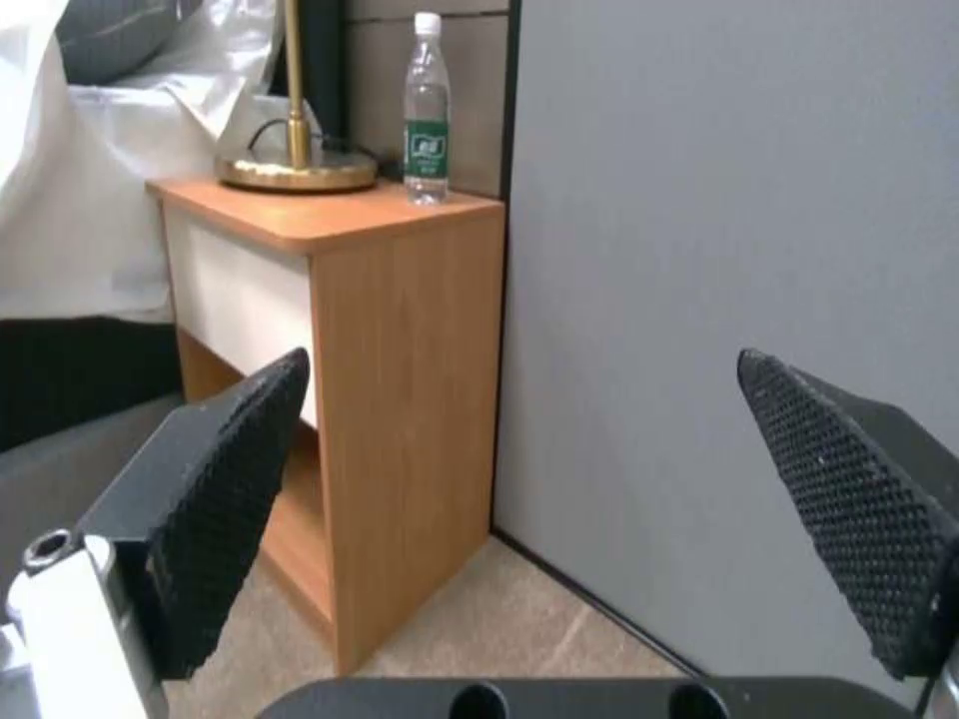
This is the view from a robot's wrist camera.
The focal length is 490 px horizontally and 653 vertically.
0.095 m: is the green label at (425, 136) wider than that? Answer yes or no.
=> no
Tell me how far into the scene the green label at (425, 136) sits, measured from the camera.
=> Depth: 61.1 cm.
